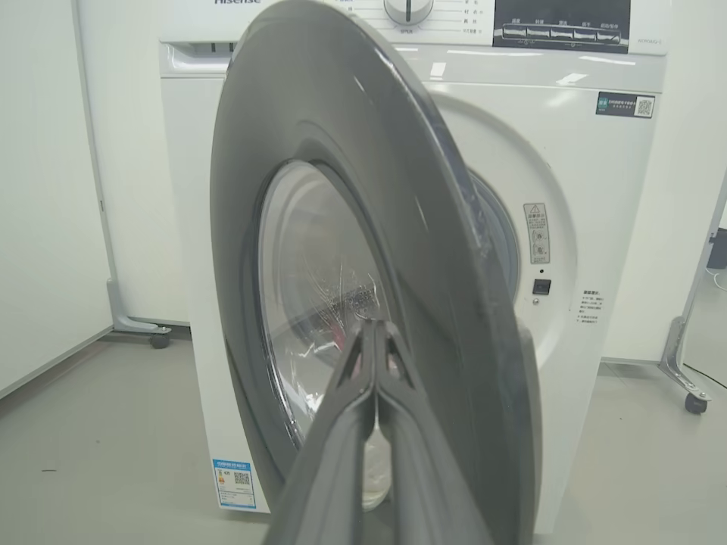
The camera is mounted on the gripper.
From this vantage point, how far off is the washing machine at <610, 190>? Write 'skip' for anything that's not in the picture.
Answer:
41.2cm
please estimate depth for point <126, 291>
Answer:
104.8cm
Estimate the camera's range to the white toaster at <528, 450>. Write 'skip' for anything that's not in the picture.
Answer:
skip
